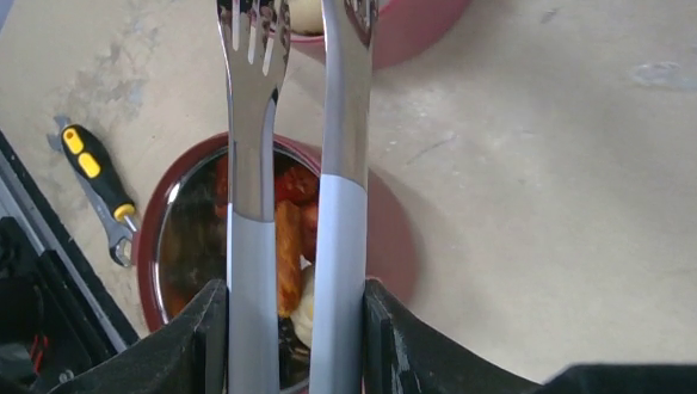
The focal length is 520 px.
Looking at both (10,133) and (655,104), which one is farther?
(10,133)

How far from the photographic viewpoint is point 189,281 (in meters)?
0.310

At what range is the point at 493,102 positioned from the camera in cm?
30.2

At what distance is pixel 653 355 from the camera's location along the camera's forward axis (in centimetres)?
26.4

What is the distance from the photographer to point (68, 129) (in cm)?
43.6

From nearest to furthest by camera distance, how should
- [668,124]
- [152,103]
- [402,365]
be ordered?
[402,365] → [668,124] → [152,103]

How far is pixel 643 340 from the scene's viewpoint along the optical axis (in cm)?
26.6

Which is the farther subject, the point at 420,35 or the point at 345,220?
the point at 420,35

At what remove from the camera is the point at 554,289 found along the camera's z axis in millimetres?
285

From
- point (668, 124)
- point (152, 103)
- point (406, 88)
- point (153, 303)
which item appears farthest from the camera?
point (152, 103)

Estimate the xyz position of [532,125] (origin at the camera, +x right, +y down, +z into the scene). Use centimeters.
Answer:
(10.0, -3.9, 29.2)

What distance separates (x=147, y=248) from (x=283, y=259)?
0.264ft

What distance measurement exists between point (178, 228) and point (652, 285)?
0.254 m

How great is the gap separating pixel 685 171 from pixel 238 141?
0.728 ft

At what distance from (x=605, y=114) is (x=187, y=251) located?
0.244m

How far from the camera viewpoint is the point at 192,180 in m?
0.292

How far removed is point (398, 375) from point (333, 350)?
0.112ft

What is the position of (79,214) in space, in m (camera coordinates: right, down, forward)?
(-0.254, 0.016, 0.467)

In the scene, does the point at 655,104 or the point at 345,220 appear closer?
the point at 345,220

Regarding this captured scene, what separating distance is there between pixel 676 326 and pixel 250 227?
0.738 ft

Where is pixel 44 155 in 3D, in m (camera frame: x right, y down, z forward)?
(-0.306, -0.042, 0.495)

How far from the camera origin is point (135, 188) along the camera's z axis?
43.3cm

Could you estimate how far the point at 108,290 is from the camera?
44.8 cm
